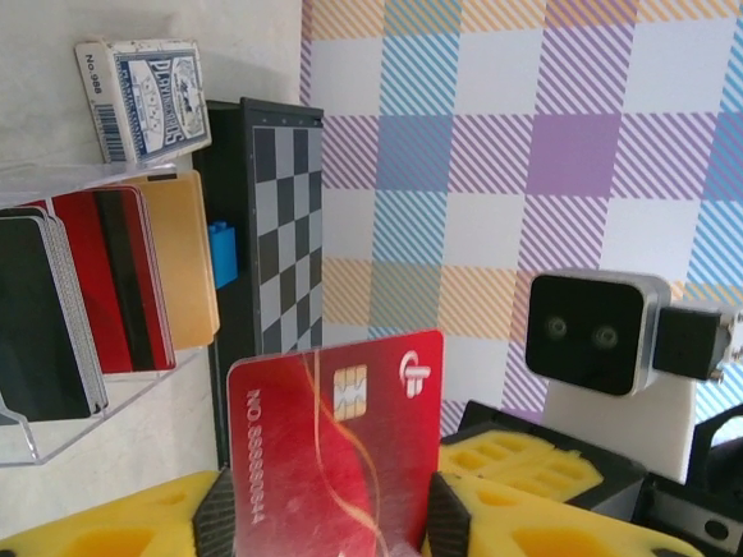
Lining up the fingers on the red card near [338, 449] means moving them 0.001 m to the right and 0.005 m up.
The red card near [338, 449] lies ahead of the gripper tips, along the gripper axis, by 0.008 m.
